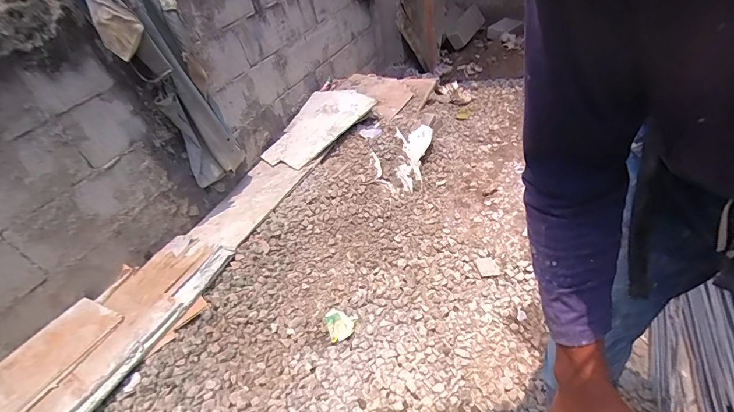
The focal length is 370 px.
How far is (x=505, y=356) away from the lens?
105.2cm

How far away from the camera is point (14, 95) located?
3.218 ft

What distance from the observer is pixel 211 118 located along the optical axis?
1.512 metres

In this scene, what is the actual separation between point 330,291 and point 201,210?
74.3 cm

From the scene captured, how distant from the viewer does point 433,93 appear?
6.915ft

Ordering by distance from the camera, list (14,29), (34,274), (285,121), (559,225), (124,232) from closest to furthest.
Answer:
1. (559,225)
2. (14,29)
3. (34,274)
4. (124,232)
5. (285,121)

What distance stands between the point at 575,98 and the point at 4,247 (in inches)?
56.22

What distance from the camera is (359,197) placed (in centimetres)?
148.6

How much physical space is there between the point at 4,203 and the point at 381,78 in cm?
180.9

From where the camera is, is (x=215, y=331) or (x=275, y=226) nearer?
(x=215, y=331)

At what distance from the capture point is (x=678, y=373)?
0.965m

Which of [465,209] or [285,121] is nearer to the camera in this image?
[465,209]

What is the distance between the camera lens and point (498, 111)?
6.736 feet

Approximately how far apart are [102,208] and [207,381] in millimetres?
709

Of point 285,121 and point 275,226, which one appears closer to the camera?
point 275,226

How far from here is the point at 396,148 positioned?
5.518ft

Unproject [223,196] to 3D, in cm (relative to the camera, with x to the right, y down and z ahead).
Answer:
(-65.3, -4.1, 167.1)

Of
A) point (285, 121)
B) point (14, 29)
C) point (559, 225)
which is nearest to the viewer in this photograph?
point (559, 225)

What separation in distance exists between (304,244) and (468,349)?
2.192 ft

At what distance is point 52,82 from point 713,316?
1.965 m

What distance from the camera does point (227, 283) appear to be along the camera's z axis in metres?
1.249

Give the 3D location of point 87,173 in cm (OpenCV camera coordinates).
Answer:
(-91.8, -10.6, 120.2)

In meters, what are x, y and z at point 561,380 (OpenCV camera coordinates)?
(0.205, 0.184, 0.385)
